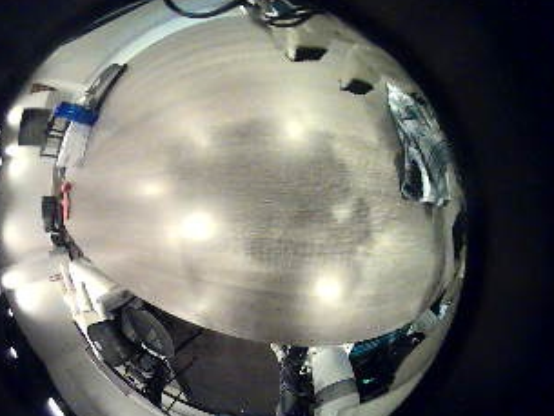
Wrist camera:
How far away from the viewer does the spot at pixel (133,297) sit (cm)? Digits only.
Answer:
55.3
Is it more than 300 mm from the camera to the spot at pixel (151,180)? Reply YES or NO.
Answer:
NO.
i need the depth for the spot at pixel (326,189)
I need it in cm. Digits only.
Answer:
17.7
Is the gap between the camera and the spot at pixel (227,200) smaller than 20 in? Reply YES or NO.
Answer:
YES.
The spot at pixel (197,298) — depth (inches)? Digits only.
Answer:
6.2
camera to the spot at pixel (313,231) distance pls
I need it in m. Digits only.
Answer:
0.173
